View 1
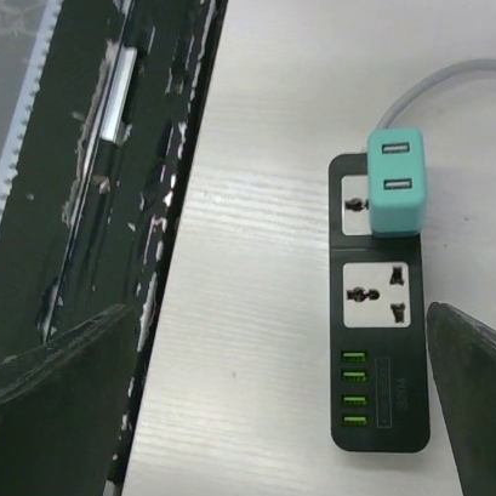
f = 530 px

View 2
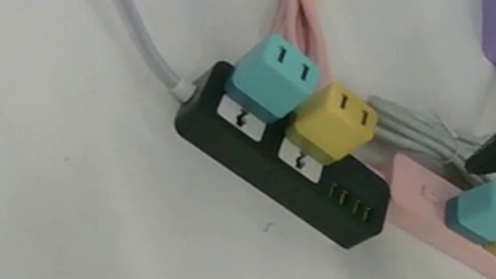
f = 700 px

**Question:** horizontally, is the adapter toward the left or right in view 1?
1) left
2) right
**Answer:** 2

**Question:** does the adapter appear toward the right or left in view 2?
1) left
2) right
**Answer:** 2

